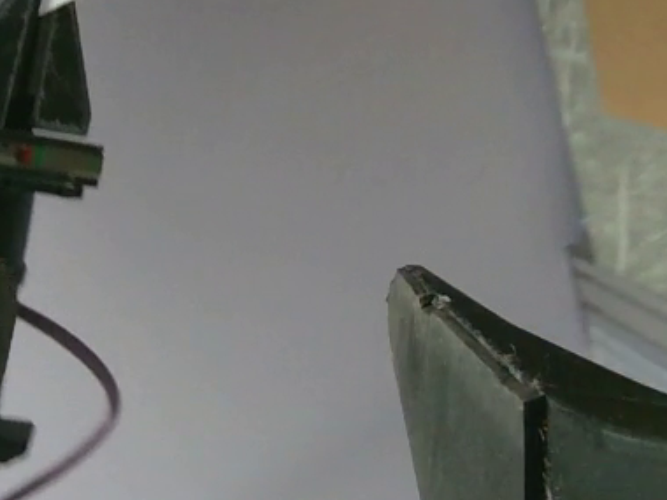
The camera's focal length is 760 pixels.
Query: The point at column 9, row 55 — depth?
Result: 23.7 centimeters.
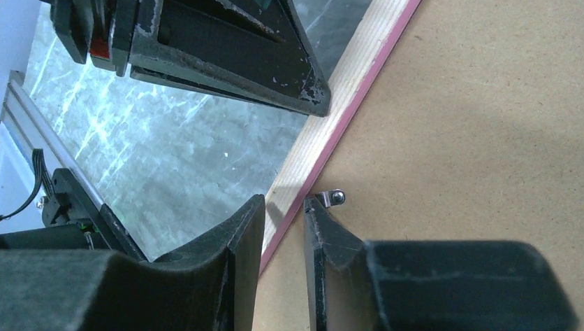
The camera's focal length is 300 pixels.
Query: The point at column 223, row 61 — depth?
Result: 10.1 centimeters.
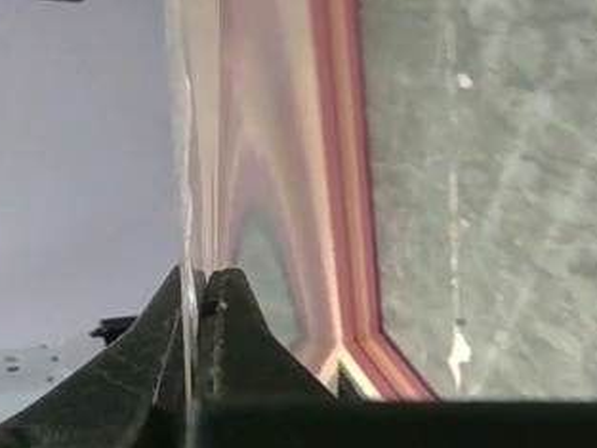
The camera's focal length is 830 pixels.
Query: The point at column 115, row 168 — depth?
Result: 84.7 centimeters.
